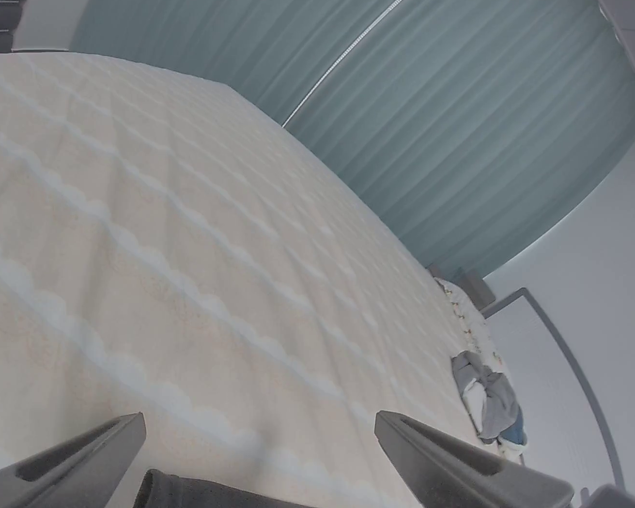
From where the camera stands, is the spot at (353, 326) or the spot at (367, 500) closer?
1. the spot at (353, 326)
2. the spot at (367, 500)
2
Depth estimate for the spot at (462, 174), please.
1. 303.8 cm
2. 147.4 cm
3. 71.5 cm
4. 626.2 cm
2
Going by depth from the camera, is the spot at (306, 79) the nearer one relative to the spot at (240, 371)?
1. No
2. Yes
1
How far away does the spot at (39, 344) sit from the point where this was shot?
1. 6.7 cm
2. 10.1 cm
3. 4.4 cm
1
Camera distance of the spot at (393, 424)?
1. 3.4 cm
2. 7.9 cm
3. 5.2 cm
2
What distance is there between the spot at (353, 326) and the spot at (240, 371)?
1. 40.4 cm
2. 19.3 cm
2
